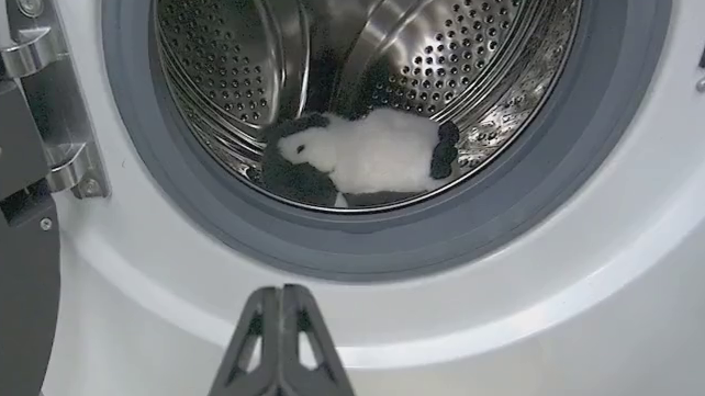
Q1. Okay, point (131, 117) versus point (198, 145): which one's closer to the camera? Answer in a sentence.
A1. Of point (131, 117) and point (198, 145), nearest the camera position is point (131, 117).

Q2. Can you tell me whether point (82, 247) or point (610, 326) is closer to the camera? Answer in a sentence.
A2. Of point (82, 247) and point (610, 326), the camera is closer to point (82, 247).

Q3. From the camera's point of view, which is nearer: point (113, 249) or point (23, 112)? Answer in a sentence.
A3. Weighing point (113, 249) against point (23, 112) for camera distance, the nearer is point (23, 112).

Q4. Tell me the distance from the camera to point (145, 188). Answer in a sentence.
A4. The camera depth at point (145, 188) is 15.0 in.

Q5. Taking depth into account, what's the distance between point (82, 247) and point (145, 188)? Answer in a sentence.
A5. The direct distance between point (82, 247) and point (145, 188) works out to 2.7 in.

